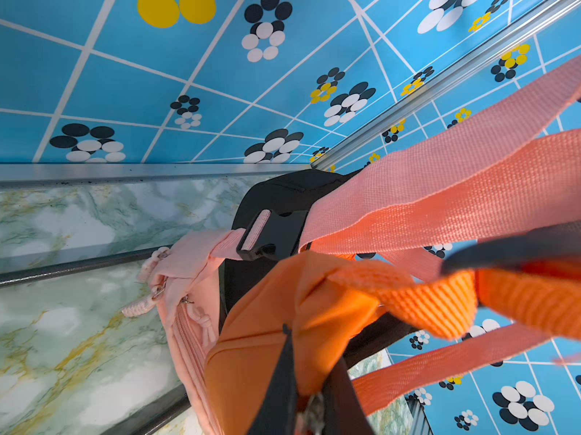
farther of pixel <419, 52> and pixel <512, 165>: pixel <419, 52>
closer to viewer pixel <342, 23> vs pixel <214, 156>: pixel <342, 23>
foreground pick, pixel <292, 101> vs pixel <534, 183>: pixel <534, 183>
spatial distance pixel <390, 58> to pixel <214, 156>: 0.37 m
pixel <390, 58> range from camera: 0.41 m
